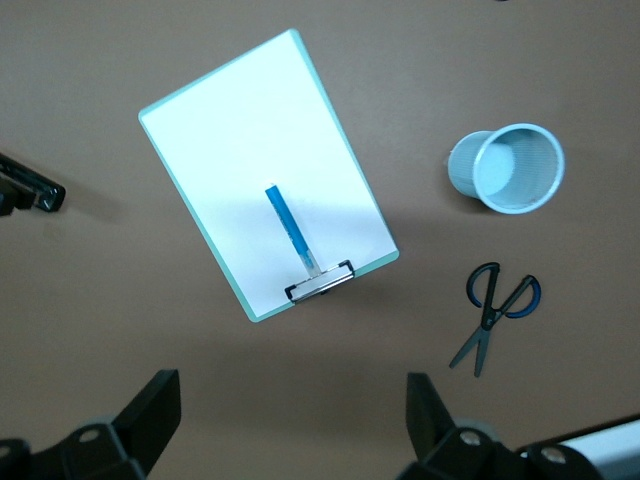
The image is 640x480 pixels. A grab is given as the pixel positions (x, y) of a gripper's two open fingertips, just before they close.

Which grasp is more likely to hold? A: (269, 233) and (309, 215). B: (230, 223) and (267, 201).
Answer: A

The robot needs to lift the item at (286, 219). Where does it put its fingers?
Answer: [[277, 233], [304, 220]]

